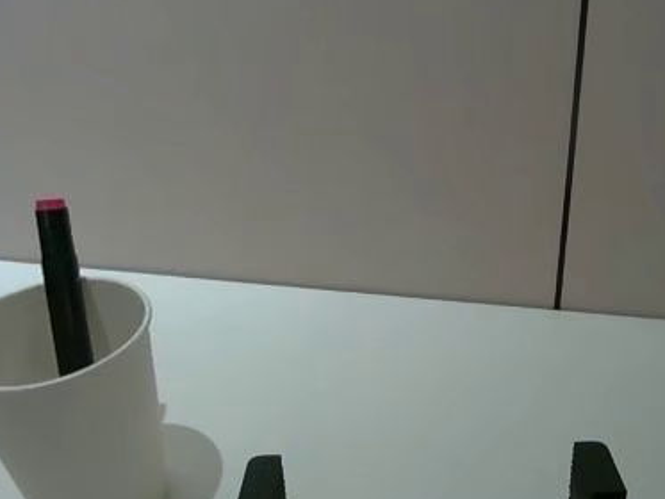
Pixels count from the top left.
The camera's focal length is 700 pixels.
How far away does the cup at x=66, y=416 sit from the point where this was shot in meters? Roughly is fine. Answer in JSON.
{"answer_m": 0.31}
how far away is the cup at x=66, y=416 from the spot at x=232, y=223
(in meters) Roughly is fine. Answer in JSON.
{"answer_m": 0.27}
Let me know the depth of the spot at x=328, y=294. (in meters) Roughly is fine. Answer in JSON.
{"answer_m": 0.55}
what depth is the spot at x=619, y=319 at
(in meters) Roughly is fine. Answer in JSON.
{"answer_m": 0.49}
